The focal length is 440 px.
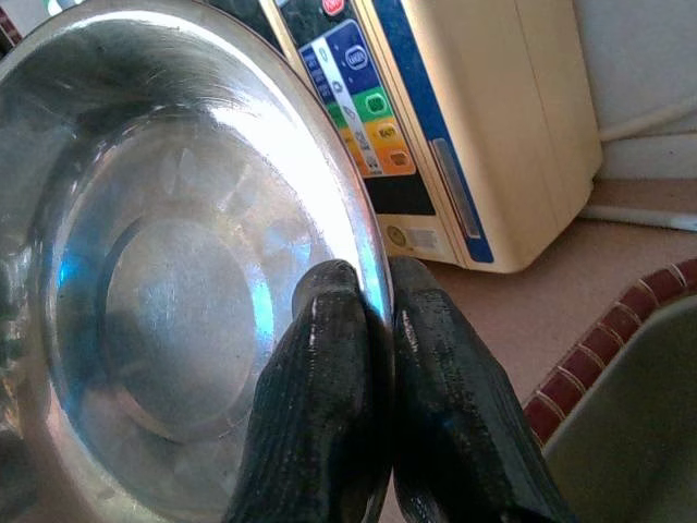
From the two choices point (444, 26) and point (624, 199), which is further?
point (624, 199)

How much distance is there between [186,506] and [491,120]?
0.758 ft

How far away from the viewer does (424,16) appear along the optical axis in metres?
0.21

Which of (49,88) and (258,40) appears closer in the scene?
(258,40)

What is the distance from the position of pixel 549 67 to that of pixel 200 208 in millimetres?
240

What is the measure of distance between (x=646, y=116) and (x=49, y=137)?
363mm

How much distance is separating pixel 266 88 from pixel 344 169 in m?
0.03

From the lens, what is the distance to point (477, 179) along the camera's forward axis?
0.25 meters

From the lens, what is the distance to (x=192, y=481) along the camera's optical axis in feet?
0.44

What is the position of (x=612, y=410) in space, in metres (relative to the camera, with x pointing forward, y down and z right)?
(0.229, 0.084, 0.143)

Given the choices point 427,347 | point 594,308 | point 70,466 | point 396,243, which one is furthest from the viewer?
point 396,243

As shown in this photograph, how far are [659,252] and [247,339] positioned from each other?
0.27 meters

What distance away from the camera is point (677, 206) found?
292 millimetres

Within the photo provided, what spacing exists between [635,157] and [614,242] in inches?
3.58

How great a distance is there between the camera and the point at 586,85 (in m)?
0.31

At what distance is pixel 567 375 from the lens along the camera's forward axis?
0.23 meters

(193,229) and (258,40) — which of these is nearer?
(258,40)

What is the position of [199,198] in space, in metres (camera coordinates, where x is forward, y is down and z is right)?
(0.138, -0.018, -0.047)

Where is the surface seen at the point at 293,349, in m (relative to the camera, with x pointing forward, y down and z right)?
(0.064, 0.014, -0.008)

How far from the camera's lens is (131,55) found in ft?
0.38

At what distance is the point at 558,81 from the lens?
274 mm

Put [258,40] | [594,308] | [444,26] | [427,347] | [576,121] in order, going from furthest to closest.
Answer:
[576,121]
[594,308]
[444,26]
[258,40]
[427,347]

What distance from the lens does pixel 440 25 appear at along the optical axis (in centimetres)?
21.5
